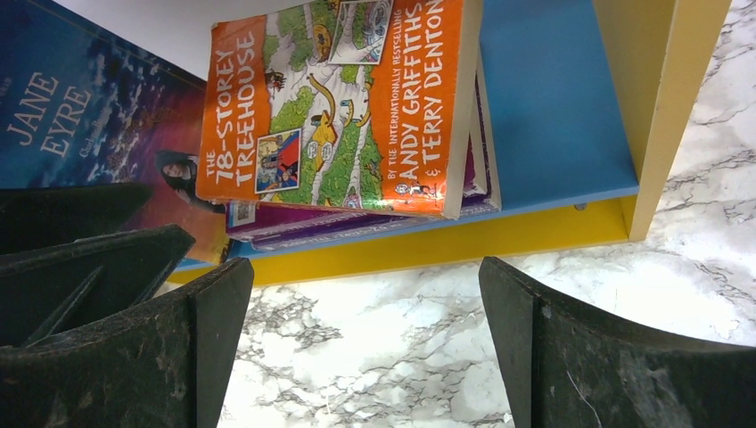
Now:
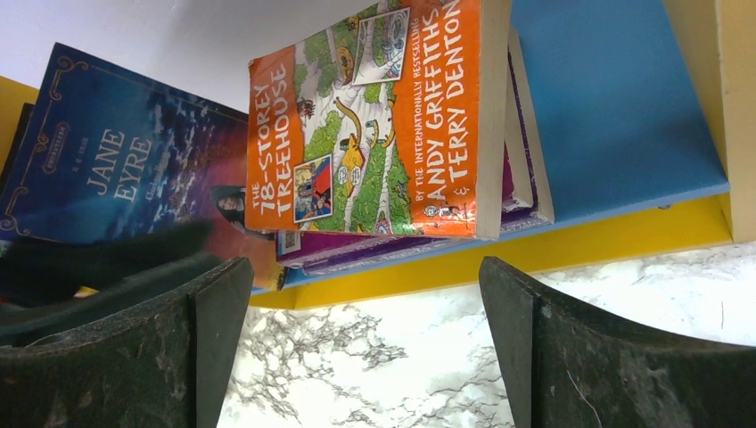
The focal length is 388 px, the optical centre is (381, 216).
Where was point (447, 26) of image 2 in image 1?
[430, 21]
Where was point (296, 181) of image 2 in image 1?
[259, 152]
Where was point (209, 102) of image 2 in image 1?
[161, 60]
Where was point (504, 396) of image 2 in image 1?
[433, 373]
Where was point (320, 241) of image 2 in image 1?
[278, 214]
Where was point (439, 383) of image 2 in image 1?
[372, 362]
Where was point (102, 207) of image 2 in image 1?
[25, 159]
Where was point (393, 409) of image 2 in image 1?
[325, 388]
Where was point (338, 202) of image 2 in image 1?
[306, 176]
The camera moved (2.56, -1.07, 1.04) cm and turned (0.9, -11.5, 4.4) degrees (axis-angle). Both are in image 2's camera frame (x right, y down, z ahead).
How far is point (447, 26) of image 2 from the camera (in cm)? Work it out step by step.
Same point in image 1: (430, 21)
Lens distortion: small
Without the rotation = (430, 21) rotated by (-0.9, 11.5, -4.4) degrees = (496, 14)
Parallax in x = 496 - 447 = 49 px
Pixels from centre = 496 - 381 = 115 px
Depth = (focal length · move right - pixels from centre · move ahead) / parallax = (388 · 2.56 - 115 · 1.04) / 49 = (993.28 - 119.6) / 49 = 873.68 / 49 = 17.8 cm
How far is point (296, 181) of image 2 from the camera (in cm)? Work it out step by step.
Same point in image 1: (259, 152)
Lens distortion: small
Without the rotation = (259, 152) rotated by (-0.9, 11.5, -4.4) degrees = (337, 167)
Parallax in x = 337 - 296 = 41 px
Pixels from centre = 337 - 381 = -44 px
Depth = (focal length · move right - pixels from centre · move ahead) / parallax = (388 · 2.56 - (-44) · 1.04) / 41 = (993.28 - (-45.76)) / 41 = 1039.04 / 41 = 25.3 cm
